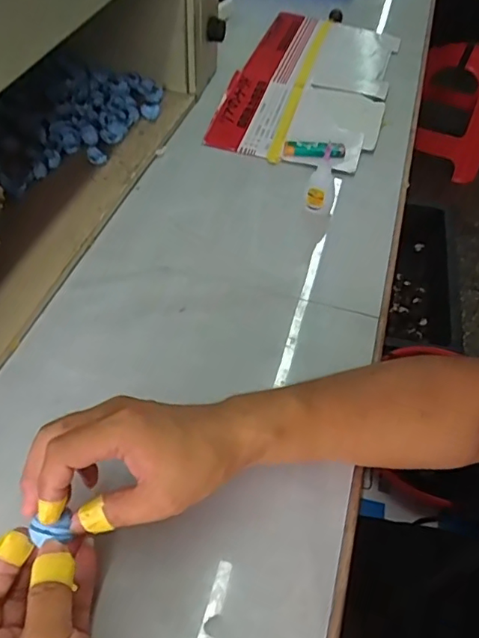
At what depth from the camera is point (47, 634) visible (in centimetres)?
30.9

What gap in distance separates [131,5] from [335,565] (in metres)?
0.674

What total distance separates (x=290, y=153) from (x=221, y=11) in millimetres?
396

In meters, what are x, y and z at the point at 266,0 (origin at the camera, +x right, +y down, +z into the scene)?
(0.049, -0.574, 1.011)

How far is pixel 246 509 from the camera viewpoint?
42.9cm

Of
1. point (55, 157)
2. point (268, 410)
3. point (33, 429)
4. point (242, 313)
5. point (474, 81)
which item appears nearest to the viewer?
point (268, 410)

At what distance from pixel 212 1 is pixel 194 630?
0.725 m

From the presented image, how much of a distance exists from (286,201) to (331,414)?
0.364m

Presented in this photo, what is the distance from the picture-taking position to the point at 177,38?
724 millimetres

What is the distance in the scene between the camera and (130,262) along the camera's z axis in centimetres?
58.9

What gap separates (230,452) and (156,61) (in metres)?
0.584

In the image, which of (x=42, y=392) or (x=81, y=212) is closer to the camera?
(x=42, y=392)

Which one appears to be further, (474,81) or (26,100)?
(474,81)

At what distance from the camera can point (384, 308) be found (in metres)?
0.584

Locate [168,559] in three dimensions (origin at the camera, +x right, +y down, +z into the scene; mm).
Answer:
(-52, 177, 410)

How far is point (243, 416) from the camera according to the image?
0.391m

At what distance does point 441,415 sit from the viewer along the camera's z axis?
1.411 feet

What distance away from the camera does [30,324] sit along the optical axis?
0.523 metres

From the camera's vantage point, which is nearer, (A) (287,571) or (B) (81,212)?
(A) (287,571)

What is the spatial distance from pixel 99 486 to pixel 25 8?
1.143ft

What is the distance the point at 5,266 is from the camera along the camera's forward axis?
56.3 centimetres

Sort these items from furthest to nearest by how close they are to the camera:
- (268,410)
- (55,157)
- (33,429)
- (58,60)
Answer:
(58,60), (55,157), (33,429), (268,410)

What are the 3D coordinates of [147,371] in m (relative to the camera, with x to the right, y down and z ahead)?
(-0.085, 0.048, 0.517)
